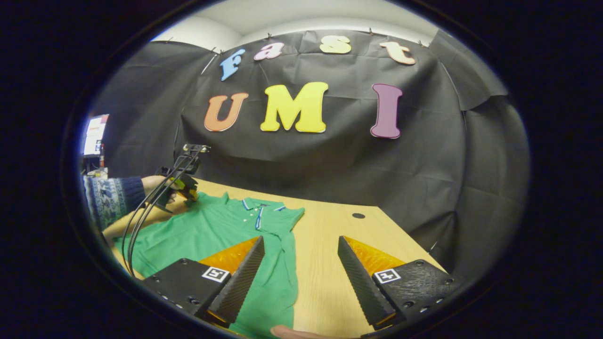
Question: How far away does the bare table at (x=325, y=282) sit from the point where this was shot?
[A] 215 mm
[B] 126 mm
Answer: A

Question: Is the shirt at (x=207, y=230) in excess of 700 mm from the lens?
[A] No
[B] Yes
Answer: A

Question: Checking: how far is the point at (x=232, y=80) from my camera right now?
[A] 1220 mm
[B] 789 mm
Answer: B

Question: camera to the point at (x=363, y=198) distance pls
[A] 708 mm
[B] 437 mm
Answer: A

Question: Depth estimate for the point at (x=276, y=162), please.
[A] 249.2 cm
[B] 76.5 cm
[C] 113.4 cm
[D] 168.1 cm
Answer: B

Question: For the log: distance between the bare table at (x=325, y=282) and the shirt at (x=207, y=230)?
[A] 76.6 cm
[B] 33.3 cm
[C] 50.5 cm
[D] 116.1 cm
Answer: B

